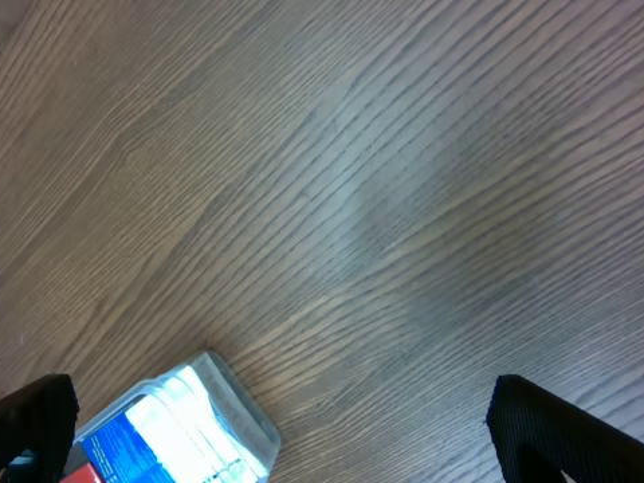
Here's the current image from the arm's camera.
distance between the surface at (321, 208) and the surface at (493, 277): 14 centimetres
depth of the surface at (101, 98): 37 centimetres
depth to the surface at (125, 215): 38 centimetres
depth at the surface at (321, 208): 35 centimetres
distance from camera to the surface at (513, 444): 9 centimetres
range to the surface at (493, 277): 33 centimetres
